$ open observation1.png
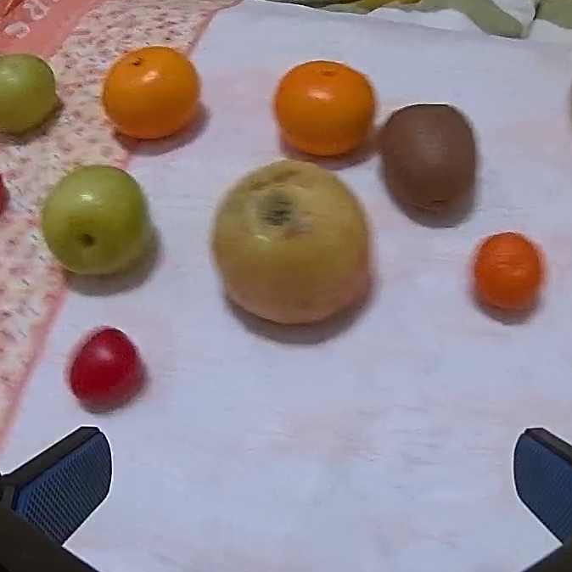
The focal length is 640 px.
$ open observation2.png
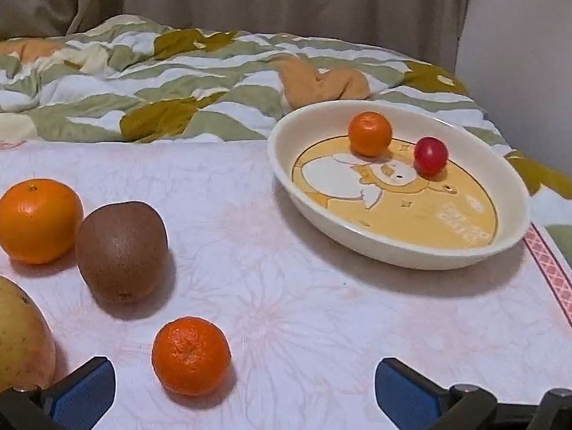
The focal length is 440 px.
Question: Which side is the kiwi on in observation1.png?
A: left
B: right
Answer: B: right

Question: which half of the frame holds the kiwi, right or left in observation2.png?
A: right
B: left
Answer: B: left

